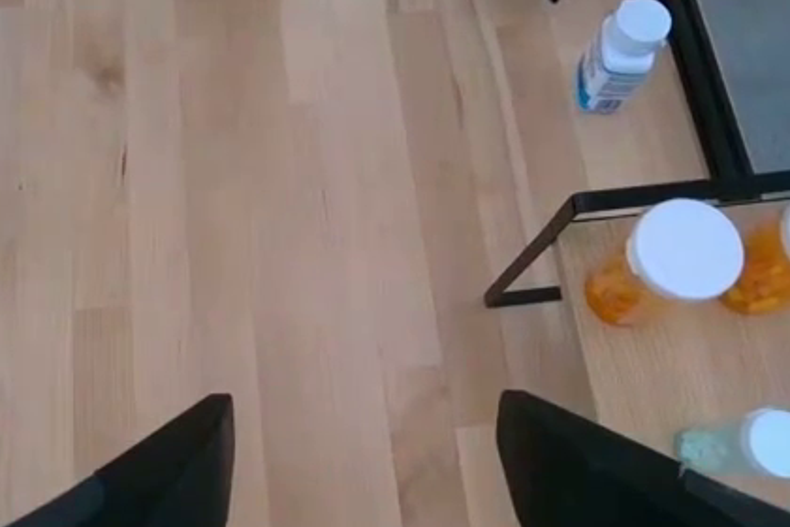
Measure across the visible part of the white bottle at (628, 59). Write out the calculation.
Actual size ≈ 4.7 cm
Edges: (594, 39), (648, 71)
Size in pixels = √((648 − 594)² + (71 − 39)²) = 63 px
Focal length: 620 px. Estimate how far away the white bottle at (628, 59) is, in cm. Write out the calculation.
Distance from the camera = focal length × actual size / size in pixels = 620 × 4.7 / 63 = 46.3 cm
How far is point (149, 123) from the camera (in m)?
0.525
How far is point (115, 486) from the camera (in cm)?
7.0
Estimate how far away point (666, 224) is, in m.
0.261
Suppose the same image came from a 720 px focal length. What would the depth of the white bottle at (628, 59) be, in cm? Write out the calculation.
Distance from the camera = focal length × actual size / size in pixels = 720 × 4.7 / 63 = 53.7 cm
